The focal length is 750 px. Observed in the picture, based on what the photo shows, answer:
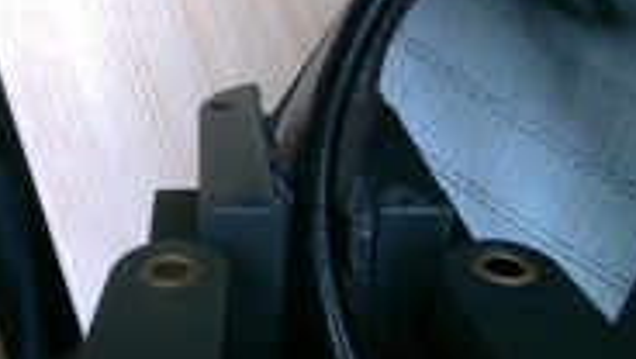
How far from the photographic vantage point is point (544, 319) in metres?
0.068

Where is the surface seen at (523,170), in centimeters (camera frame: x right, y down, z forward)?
(5.5, -0.3, 21.5)

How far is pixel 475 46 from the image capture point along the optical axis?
0.211 meters

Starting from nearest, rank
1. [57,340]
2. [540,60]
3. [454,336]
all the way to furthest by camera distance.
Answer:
[454,336] < [540,60] < [57,340]

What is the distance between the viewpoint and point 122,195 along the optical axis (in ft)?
0.698

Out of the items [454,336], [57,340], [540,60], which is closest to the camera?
[454,336]

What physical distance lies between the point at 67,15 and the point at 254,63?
0.188 feet

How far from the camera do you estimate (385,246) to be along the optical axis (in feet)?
0.266

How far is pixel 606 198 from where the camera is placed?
0.707 feet

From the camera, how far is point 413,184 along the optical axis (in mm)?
84

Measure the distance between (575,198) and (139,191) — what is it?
0.120m

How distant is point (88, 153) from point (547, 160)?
0.128 meters

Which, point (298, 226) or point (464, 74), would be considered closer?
point (298, 226)

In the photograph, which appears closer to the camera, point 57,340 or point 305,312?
point 305,312

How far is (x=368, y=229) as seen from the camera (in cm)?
8.1

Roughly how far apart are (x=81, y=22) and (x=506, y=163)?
0.417 ft

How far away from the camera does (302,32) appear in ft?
0.695

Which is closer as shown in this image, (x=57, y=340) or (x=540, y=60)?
(x=540, y=60)

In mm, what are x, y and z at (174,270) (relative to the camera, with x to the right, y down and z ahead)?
(-14, 9, 74)

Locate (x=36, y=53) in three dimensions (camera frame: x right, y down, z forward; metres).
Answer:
(-0.083, -0.037, 0.211)

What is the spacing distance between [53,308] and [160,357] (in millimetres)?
249

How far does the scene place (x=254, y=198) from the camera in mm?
79

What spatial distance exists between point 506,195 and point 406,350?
137 millimetres
